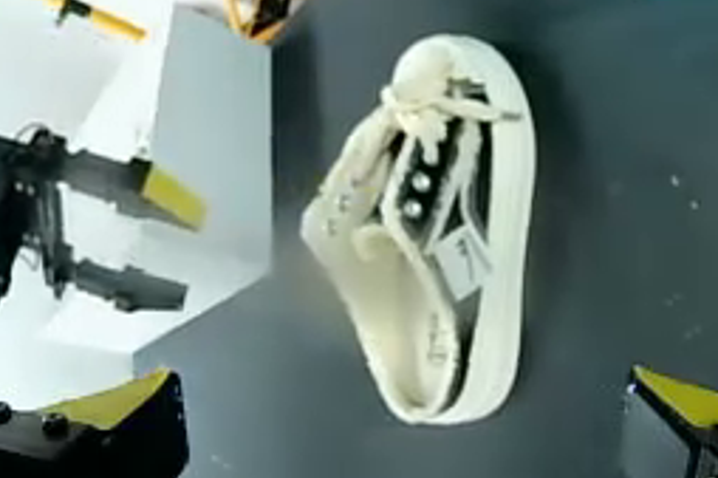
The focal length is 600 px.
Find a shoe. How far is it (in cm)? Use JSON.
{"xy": [419, 210], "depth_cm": 32.5}
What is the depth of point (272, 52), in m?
0.70
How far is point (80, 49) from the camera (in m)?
1.93
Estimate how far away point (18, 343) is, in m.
1.34
